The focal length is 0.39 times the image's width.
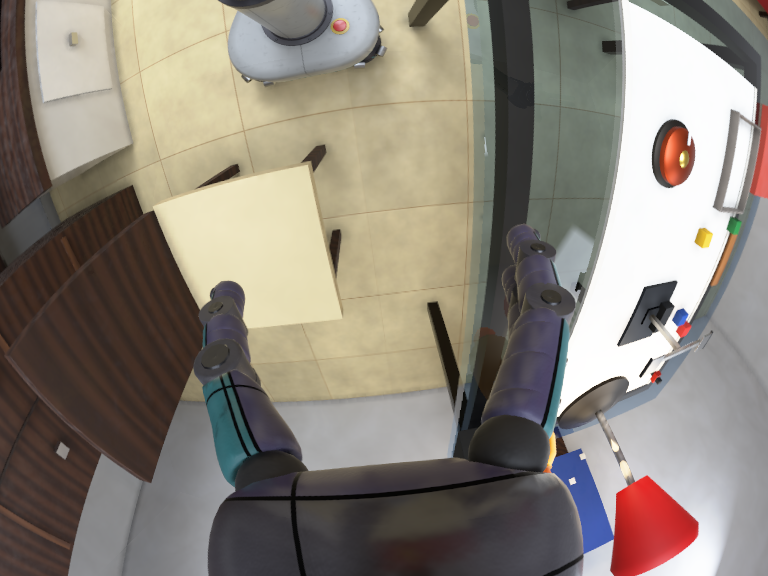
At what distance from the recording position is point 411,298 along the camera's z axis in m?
1.392

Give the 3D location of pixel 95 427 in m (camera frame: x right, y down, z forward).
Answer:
(-0.521, 0.252, 0.322)

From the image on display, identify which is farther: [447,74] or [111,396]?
[447,74]

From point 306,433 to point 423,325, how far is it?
0.975m

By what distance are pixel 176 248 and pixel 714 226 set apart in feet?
4.322

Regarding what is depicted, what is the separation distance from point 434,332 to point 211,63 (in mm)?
1393

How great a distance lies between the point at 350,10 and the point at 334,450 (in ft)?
6.325

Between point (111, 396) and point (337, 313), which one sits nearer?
point (111, 396)

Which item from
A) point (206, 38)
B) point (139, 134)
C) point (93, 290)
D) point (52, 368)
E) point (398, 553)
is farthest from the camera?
point (139, 134)

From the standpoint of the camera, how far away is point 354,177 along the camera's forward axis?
1.047 metres

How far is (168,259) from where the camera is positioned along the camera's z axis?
2.098 ft

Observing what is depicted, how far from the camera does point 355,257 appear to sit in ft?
4.087

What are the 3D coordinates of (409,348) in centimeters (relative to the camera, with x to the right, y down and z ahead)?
(13.7, 32.4, 159.2)

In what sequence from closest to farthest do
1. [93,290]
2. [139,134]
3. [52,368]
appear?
1. [52,368]
2. [93,290]
3. [139,134]

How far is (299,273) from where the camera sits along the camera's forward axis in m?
0.724

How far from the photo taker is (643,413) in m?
1.340

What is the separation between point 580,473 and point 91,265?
1802 millimetres

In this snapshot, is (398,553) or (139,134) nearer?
(398,553)

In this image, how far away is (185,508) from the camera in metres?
1.179

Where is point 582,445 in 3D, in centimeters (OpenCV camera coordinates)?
(115.1, 91.4, 131.7)

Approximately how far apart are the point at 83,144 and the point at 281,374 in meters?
1.544

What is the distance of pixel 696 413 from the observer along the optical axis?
3.820 feet

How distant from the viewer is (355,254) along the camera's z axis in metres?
1.237
